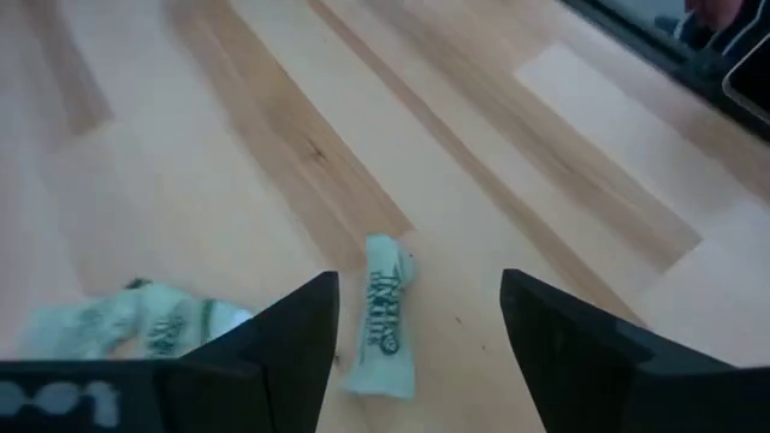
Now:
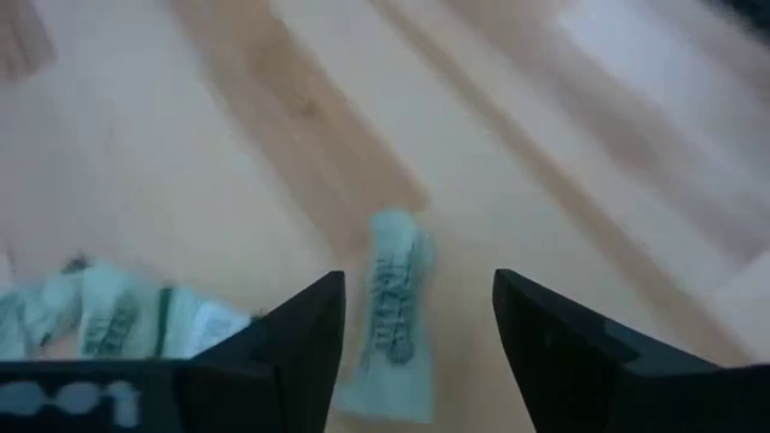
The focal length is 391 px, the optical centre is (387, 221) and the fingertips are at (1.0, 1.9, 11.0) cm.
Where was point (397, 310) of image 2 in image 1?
[386, 312]
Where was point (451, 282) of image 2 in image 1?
[430, 290]
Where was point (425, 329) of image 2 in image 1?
[409, 327]
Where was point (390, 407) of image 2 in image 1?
[382, 388]
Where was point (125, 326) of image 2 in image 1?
[176, 330]
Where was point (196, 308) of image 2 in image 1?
[232, 315]
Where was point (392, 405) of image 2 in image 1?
[384, 387]
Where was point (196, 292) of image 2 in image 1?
[231, 303]
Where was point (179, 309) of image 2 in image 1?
[218, 316]
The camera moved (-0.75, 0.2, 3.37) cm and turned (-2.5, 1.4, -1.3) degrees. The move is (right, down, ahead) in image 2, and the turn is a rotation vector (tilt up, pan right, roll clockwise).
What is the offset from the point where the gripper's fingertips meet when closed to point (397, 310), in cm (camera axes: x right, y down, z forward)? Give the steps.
Same point in image 1: (386, 312)
Lens distortion: small
Corrected for the turn = (386, 312) rotated by (2.5, -1.4, 1.3) degrees = (375, 294)
Shift in x = 375 - 397 = -22 px
Pixels from centre = 375 - 387 = -12 px
Depth = (focal length * move right - pixels from centre * move ahead) / shift = (391 * (-0.75) - (-12) * 3.37) / (-22) = (-293.25 - (-40.44)) / (-22) = -252.81 / (-22) = 11.5 cm
Right of the camera = (x - centre x) * depth / focal length = (397 - 387) * 11.5 / 391 = 0.3 cm
Down from the camera = (y - centre y) * depth / focal length = (310 - 221) * 11.5 / 391 = 2.6 cm
From the fingertips = (right, down, depth) - fingertips = (0.3, 2.6, 11.5) - (1.0, 1.9, 11.0) = (-0.7, 0.7, 0.5) cm
Between the fingers? yes
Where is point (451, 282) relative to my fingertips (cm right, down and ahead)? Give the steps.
Same point in image 1: (430, 290)
Lens distortion: small
Corrected for the turn = (430, 290) rotated by (2.5, -1.4, 1.3) degrees = (419, 273)
Shift in x = 419 - 451 = -32 px
Pixels from centre = 419 - 387 = 32 px
Depth = (focal length * move right - pixels from centre * move ahead) / shift = (391 * (-0.75) - 32 * 3.37) / (-32) = (-293.25 - 107.84) / (-32) = -401.09 / (-32) = 12.5 cm
Right of the camera = (x - centre x) * depth / focal length = (451 - 387) * 12.5 / 391 = 2.0 cm
Down from the camera = (y - centre y) * depth / focal length = (282 - 221) * 12.5 / 391 = 2.0 cm
From the fingertips = (right, down, depth) - fingertips = (2.0, 2.0, 12.5) - (1.0, 1.9, 11.0) = (1.0, 0.1, 1.5) cm
Between the fingers? maybe
